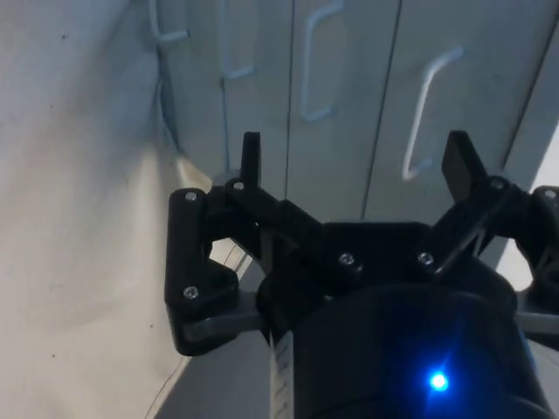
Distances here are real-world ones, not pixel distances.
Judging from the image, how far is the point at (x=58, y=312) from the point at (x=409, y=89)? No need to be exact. 0.43 metres
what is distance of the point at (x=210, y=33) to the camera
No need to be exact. 0.40 metres
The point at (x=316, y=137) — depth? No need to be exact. 0.36 metres
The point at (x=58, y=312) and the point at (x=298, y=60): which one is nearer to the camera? The point at (x=298, y=60)
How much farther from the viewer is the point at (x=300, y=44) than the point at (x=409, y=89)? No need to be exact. 0.05 metres
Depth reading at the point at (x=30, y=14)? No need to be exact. 0.38 metres
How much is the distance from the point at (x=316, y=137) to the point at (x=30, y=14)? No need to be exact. 0.22 metres
